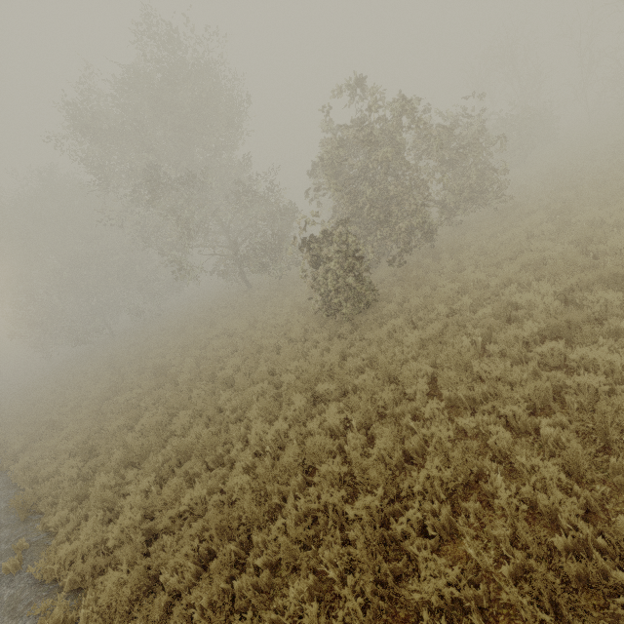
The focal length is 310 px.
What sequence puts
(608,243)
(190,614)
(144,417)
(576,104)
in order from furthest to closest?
1. (576,104)
2. (144,417)
3. (608,243)
4. (190,614)

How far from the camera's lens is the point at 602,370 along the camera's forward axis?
498 cm

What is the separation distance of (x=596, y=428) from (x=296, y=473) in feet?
15.9

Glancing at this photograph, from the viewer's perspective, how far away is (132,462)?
9125 millimetres

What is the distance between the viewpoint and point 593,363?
211 inches

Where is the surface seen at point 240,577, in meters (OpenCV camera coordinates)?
(-1.10, 4.08, 4.79)

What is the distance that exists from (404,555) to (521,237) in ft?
35.4

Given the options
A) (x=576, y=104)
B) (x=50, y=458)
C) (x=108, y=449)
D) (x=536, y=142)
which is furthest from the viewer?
(x=576, y=104)

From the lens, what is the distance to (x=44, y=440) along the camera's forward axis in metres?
14.0

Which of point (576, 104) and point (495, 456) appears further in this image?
point (576, 104)

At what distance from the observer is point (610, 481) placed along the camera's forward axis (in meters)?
3.98

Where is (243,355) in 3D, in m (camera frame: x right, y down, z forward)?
(-2.98, 1.88, 13.53)

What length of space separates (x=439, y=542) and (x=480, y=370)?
10.2 ft

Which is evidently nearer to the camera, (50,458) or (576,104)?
(50,458)

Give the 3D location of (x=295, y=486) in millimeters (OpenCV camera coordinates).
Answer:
(-296, 3199, 5734)

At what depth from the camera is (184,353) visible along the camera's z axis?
52.3ft

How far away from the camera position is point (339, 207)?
52.4 ft

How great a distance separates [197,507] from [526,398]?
6.59 m

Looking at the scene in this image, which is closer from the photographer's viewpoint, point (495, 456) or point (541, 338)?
point (495, 456)

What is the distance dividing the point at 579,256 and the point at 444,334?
4.37m

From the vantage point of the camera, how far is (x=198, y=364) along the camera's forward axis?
1477 centimetres
